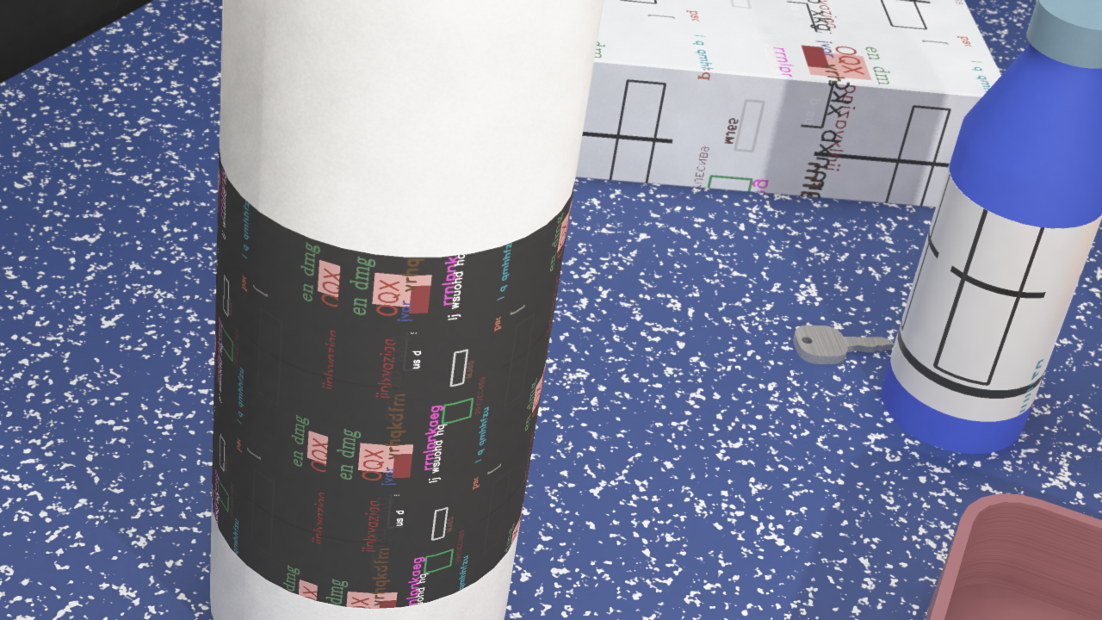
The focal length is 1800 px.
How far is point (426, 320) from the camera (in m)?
0.424
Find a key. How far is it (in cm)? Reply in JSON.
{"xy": [832, 344], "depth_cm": 66.4}
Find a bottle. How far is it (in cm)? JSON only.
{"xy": [1006, 242], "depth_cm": 57.8}
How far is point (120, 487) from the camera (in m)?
0.562
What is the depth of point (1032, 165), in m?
0.563
